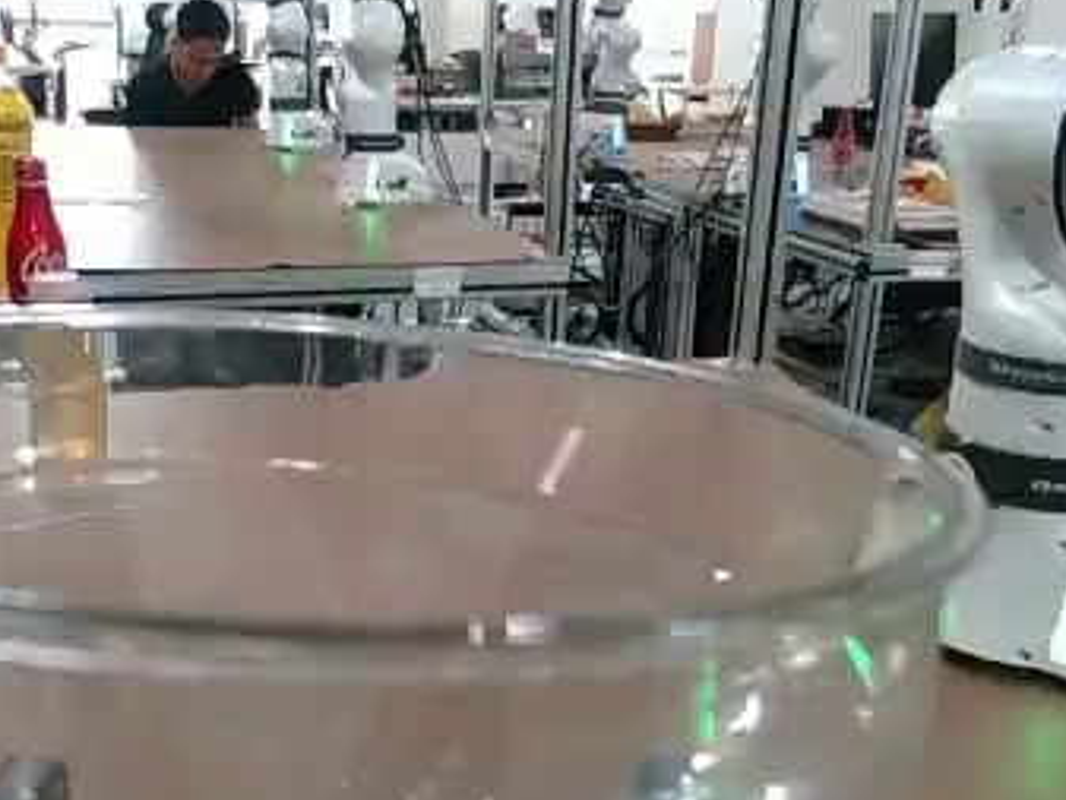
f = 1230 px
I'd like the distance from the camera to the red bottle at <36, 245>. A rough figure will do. About 41 inches.
